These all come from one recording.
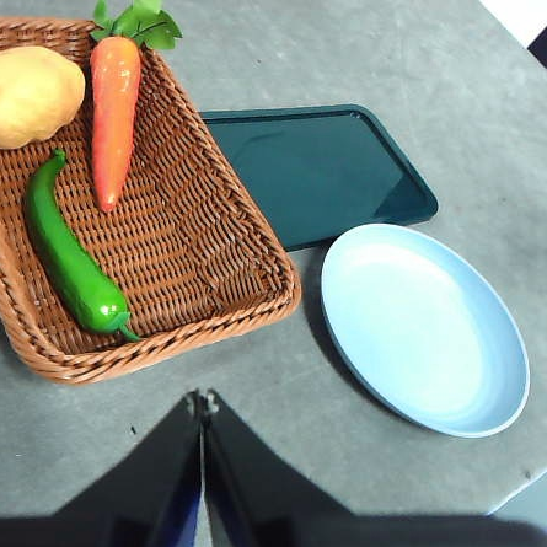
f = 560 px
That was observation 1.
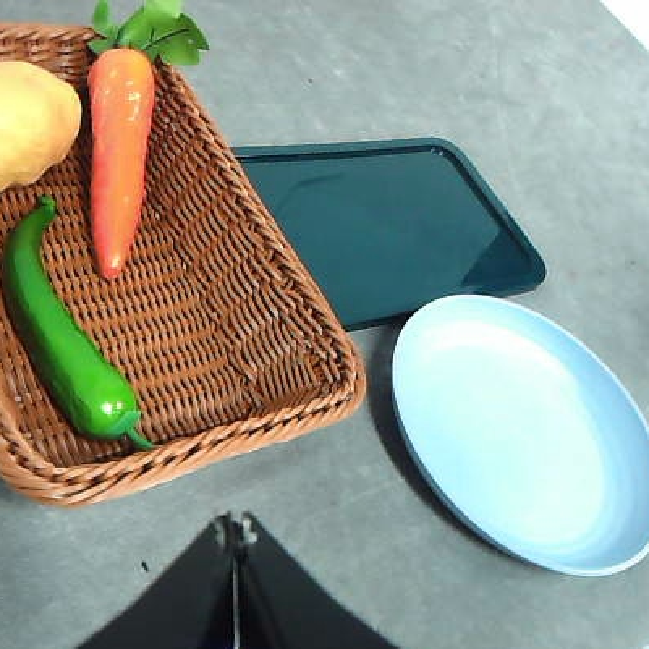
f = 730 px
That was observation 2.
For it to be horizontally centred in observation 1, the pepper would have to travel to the right.
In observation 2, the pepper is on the left.
